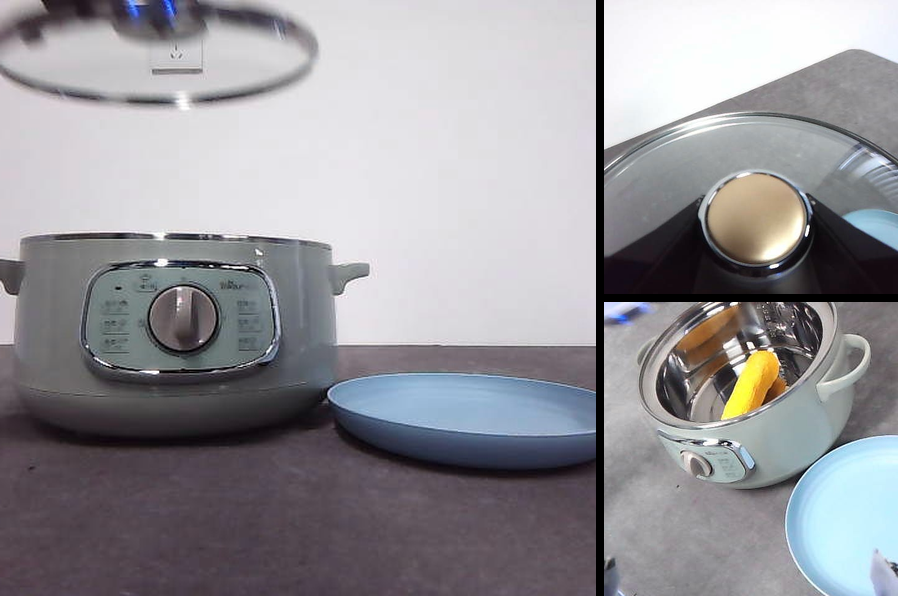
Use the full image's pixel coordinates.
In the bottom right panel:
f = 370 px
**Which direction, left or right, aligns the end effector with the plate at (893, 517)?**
right

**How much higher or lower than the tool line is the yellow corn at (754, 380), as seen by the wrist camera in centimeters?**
4.3 cm up

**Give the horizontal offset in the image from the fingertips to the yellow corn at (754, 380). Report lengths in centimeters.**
0.9 cm to the right

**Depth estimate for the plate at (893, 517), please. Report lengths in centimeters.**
38.3 cm

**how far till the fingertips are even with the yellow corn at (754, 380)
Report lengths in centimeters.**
35.4 cm

